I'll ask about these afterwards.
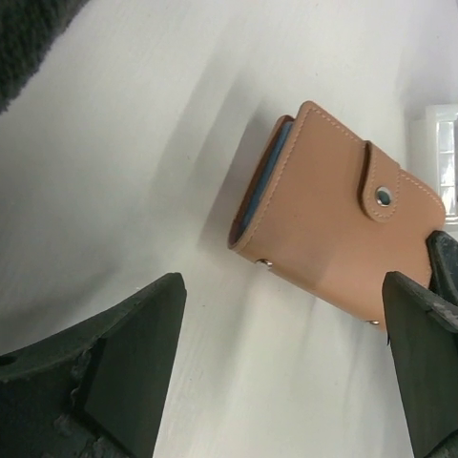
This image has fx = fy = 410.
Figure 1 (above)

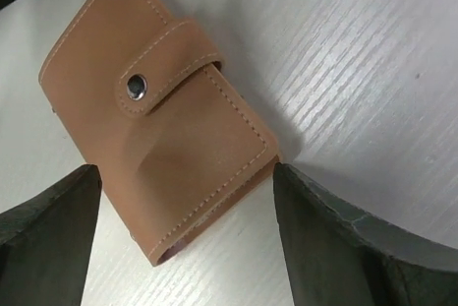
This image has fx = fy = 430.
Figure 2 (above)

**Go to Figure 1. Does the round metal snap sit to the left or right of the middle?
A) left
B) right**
B

